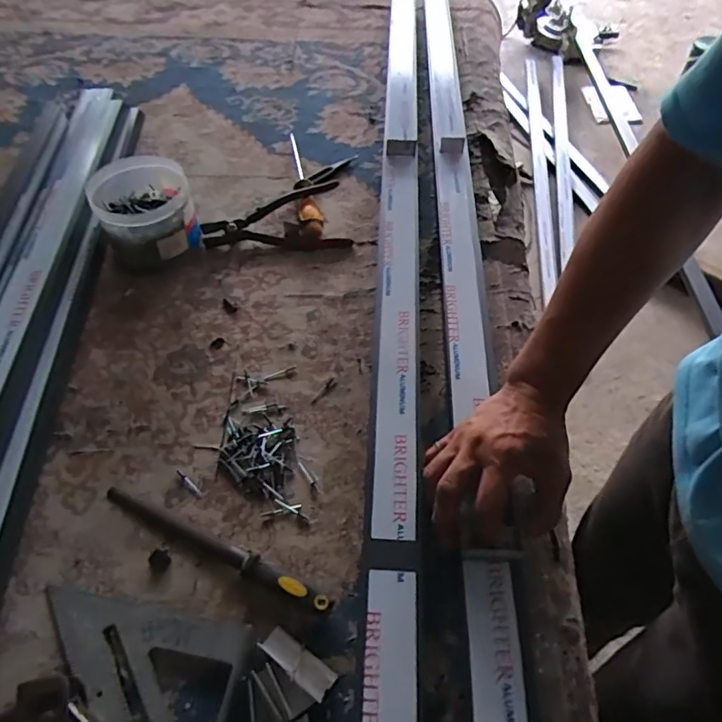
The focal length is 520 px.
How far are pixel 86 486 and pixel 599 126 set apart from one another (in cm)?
240.3

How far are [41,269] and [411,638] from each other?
0.545 meters

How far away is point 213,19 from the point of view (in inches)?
44.45

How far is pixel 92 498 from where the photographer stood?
487 millimetres

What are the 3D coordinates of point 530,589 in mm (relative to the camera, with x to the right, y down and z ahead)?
(140, 189, 434)

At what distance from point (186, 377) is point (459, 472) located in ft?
1.038

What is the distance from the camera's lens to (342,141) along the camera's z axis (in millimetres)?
839

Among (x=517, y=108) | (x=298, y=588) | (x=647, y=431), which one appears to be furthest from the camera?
(x=517, y=108)

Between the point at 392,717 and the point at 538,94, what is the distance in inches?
99.50

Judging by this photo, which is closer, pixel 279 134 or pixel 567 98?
pixel 279 134

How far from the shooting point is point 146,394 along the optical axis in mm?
554

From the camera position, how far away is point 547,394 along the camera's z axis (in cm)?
45.2

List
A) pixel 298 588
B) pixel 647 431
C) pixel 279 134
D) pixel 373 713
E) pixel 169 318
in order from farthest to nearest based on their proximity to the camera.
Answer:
pixel 279 134 → pixel 169 318 → pixel 647 431 → pixel 298 588 → pixel 373 713

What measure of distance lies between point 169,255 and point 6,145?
41.1cm

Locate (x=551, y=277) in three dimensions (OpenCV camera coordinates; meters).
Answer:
(0.625, -0.273, 1.721)

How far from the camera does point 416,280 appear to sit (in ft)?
2.074

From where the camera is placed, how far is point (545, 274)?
5.728 ft

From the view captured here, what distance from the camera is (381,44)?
41.74 inches

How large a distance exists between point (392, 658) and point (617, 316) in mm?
323

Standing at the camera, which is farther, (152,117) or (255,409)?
(152,117)

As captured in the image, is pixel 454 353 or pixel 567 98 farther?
pixel 567 98

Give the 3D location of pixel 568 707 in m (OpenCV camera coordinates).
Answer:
(0.155, 0.259, 0.393)

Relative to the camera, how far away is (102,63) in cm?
100.8
